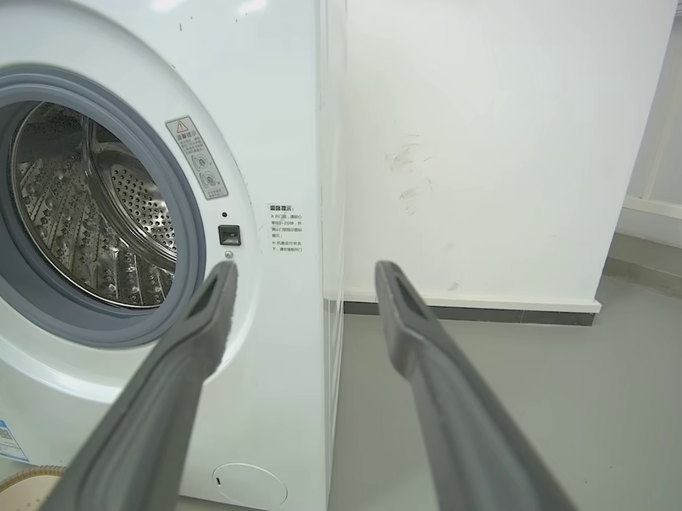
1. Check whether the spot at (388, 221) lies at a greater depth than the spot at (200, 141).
Yep
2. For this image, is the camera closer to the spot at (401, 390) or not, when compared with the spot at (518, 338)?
Yep
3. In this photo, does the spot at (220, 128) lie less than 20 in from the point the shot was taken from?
Yep
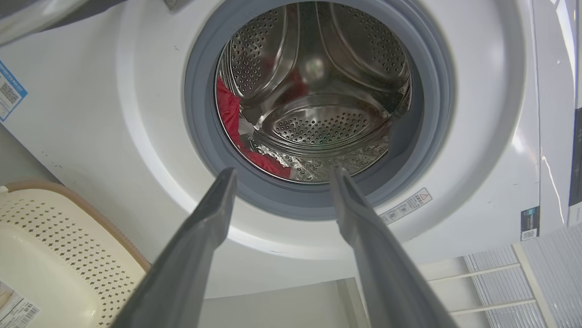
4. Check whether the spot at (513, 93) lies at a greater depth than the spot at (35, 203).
Nope
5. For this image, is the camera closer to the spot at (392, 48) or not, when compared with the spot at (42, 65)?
Nope
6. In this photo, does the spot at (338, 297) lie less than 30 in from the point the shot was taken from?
Nope
